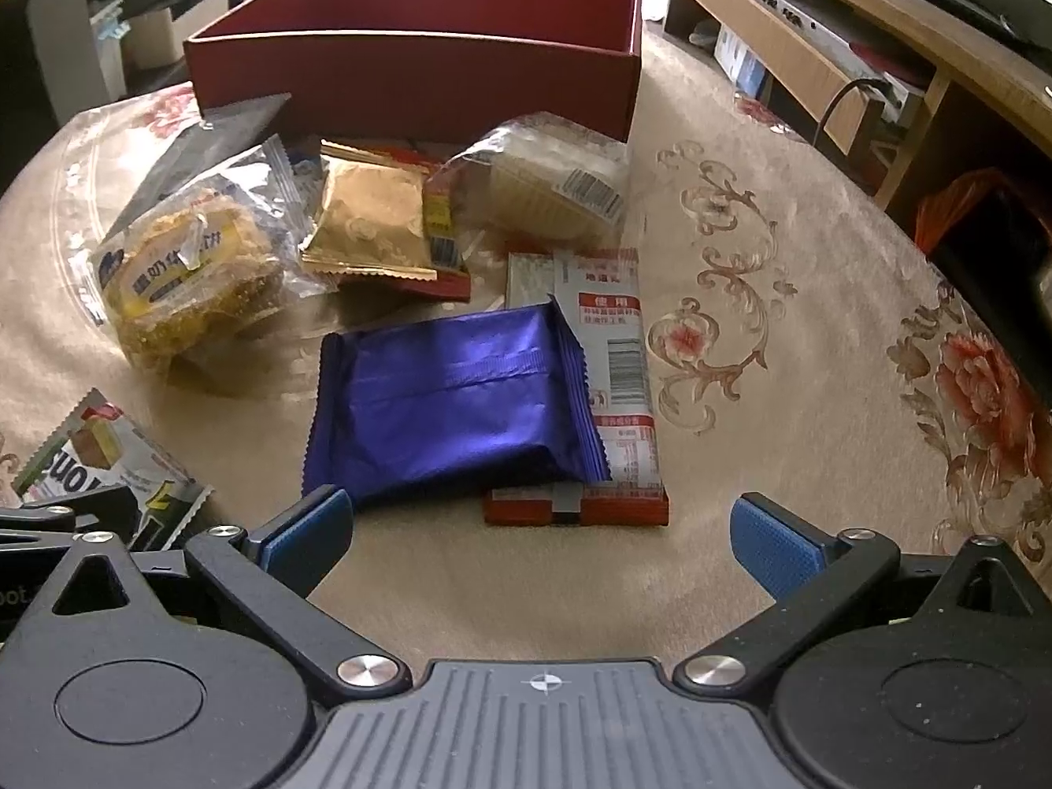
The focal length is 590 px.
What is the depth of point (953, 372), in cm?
24.8
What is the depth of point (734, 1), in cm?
57.3
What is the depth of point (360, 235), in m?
0.21
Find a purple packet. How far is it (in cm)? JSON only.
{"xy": [474, 403], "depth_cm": 19.9}
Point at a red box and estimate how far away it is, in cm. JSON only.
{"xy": [378, 52], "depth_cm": 27.9}
